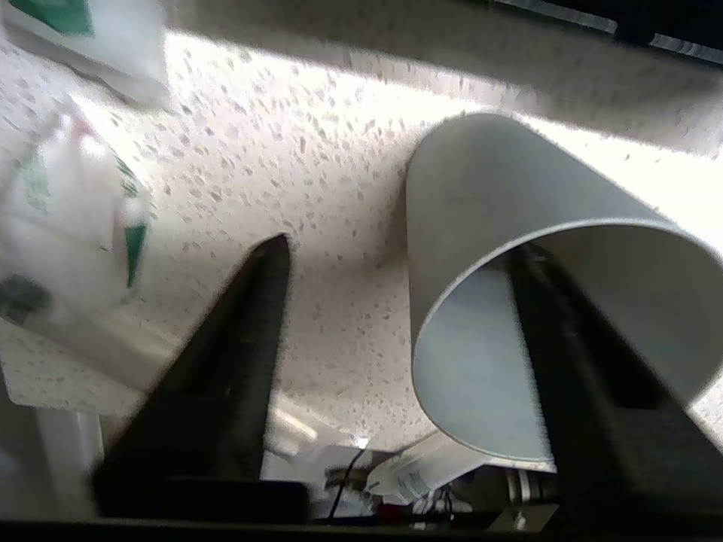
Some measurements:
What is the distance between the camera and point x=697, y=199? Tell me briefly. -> That's 0.226 m.
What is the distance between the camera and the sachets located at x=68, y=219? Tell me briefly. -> That's 0.183 m.
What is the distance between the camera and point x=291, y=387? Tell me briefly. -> That's 0.277 m.
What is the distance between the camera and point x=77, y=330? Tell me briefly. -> That's 0.239 m.
